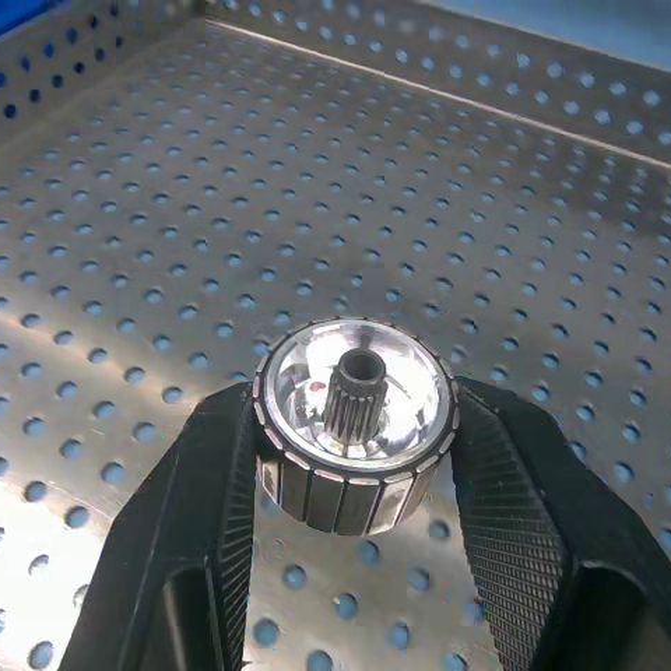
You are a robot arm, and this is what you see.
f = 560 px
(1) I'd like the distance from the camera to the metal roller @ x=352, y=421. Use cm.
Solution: 8.9 cm
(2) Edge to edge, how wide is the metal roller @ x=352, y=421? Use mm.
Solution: 32 mm
